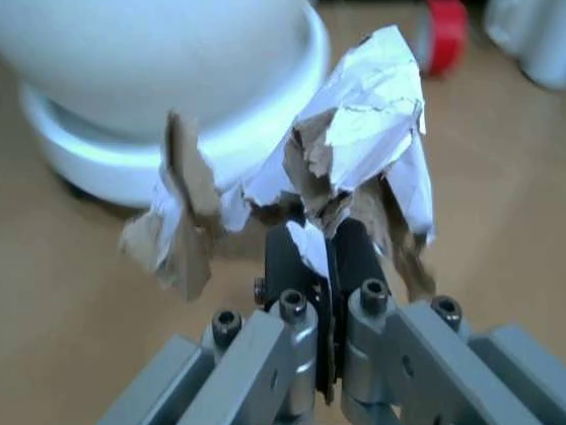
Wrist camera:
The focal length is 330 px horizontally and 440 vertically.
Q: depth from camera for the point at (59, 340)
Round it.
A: 12 in, roughly.
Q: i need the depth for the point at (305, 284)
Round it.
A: The depth is 4 in.
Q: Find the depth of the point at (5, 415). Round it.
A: It's 10 in away.
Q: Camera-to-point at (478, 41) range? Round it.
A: That's 22 in.
